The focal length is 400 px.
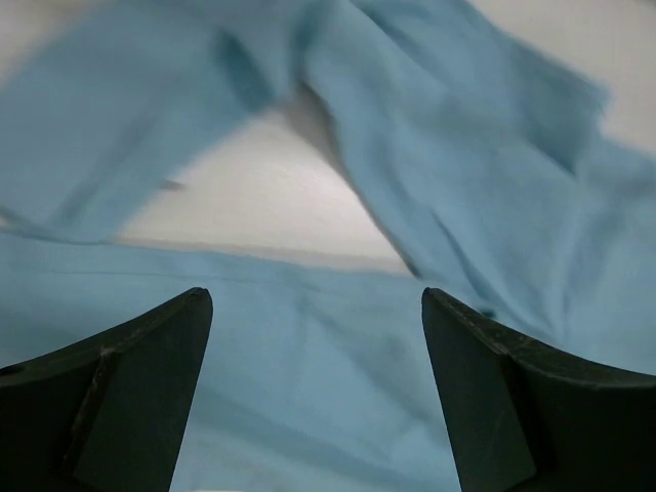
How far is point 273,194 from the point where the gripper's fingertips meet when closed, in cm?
21.2

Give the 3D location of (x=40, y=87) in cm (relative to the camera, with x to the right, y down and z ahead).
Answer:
(-21.5, -12.1, 29.3)

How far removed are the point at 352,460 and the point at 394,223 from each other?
0.225m

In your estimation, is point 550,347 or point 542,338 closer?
point 550,347

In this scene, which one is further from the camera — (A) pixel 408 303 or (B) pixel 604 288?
(B) pixel 604 288

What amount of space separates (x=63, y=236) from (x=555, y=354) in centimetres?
33.4

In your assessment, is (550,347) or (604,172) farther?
(604,172)

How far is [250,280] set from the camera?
342mm

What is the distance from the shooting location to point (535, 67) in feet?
1.380

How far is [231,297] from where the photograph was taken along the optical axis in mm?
338

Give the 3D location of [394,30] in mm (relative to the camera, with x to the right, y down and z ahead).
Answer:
(59, -207, 371)

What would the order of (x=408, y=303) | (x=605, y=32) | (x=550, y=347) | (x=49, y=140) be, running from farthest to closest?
(x=605, y=32) → (x=408, y=303) → (x=49, y=140) → (x=550, y=347)

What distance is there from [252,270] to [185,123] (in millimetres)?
128

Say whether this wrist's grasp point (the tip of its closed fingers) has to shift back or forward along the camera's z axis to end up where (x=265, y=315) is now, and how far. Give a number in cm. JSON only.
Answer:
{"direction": "forward", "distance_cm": 19.7}

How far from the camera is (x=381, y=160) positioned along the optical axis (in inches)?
14.55

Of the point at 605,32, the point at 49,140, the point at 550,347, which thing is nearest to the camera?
the point at 550,347

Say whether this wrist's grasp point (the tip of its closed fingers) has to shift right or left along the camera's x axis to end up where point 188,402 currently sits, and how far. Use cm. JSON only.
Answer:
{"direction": "left", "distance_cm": 4.0}

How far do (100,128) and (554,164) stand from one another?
43.7 cm

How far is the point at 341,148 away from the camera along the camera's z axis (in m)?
0.357

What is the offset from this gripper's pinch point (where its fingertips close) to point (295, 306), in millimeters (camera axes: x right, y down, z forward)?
(-25, 32, 202)

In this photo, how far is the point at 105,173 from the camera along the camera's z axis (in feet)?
1.010

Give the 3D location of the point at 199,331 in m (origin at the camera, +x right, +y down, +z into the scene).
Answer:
(-0.045, 0.027, 0.137)

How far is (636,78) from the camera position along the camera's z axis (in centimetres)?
46.3

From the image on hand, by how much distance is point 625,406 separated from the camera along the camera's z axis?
47 mm

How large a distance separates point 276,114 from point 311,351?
20.9 cm

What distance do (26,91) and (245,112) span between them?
15.8 cm

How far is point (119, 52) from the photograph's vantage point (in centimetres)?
30.6
